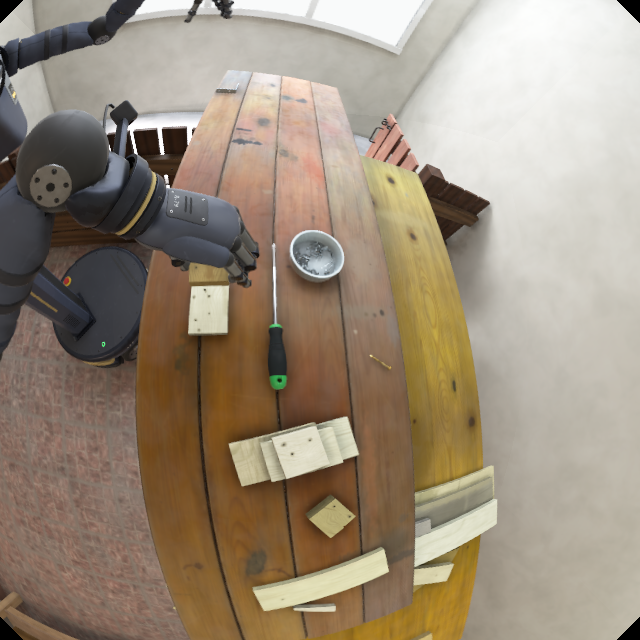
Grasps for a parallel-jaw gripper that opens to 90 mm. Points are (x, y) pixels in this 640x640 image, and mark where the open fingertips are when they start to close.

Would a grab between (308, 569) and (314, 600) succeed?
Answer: Yes

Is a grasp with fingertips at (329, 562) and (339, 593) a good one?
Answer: Yes

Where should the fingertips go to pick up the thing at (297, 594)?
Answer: [[318, 564], [327, 598]]

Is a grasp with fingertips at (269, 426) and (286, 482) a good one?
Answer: Yes

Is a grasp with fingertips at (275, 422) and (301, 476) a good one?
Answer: Yes

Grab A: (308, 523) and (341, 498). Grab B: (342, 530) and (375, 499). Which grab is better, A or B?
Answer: A

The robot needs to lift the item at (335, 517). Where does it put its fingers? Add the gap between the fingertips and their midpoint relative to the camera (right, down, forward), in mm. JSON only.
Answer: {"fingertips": [[311, 529], [345, 498]], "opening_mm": 73, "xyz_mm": [13, 295, 324]}

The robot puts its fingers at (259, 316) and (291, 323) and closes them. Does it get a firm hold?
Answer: Yes

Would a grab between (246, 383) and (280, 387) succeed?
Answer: No

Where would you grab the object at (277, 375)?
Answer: [[257, 342], [292, 336]]

